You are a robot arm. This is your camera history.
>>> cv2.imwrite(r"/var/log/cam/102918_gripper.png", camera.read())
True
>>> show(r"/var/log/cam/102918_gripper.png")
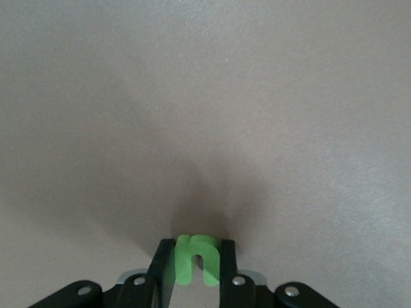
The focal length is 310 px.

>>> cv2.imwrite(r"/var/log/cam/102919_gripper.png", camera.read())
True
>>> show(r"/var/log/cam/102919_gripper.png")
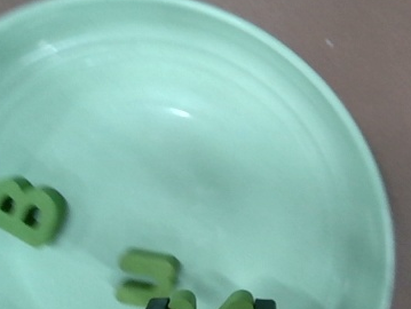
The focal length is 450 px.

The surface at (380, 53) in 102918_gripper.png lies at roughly 13.7 centimetres from the camera.
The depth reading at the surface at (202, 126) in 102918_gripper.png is 15.0 centimetres.
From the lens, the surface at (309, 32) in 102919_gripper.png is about 17.5 centimetres away.
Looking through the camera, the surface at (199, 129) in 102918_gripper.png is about 15.0 centimetres away.
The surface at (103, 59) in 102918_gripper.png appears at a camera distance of 14.9 centimetres.
